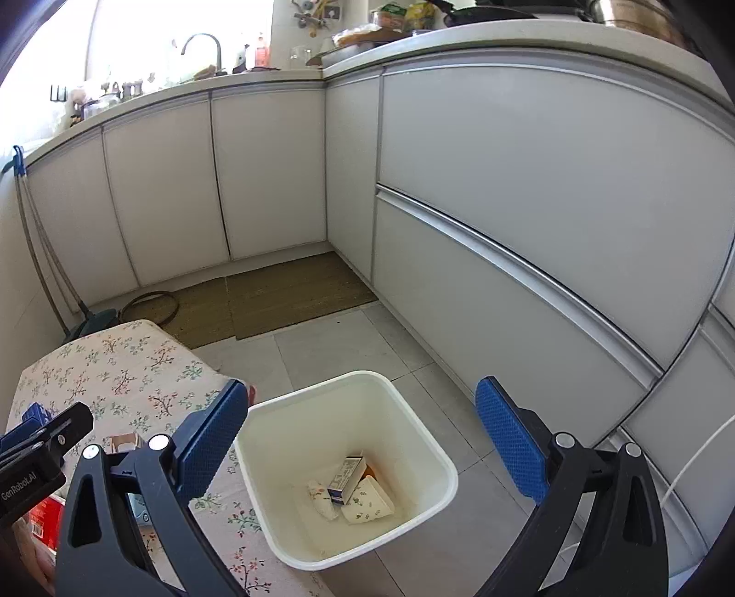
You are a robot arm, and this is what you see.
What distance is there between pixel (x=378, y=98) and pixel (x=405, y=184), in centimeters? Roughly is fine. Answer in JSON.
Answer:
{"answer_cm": 24}
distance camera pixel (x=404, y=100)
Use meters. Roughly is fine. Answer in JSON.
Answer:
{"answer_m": 0.49}
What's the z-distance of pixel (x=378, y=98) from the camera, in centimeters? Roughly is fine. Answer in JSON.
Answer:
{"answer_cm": 56}
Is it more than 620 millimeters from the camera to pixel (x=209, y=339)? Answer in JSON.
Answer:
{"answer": true}
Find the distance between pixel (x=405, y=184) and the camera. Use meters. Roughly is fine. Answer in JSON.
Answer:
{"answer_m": 0.59}
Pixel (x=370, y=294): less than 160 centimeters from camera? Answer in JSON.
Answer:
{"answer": true}
